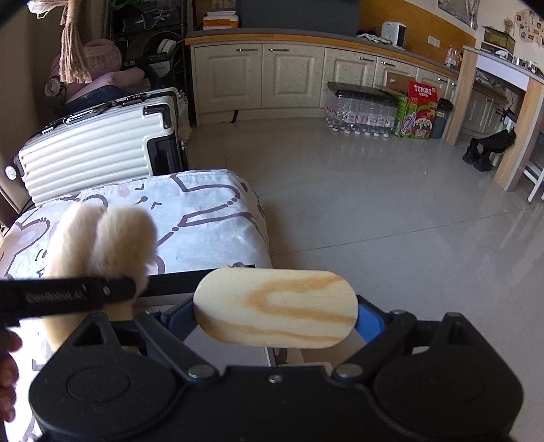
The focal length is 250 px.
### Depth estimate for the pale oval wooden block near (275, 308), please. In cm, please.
I'd say 11 cm.

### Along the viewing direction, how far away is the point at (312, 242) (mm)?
Estimated at 674 mm.

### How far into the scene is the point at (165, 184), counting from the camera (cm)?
It's roughly 54 cm from the lens.

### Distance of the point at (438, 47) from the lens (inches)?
Approximately 61 in.

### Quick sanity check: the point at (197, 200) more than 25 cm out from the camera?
yes

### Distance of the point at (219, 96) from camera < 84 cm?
no

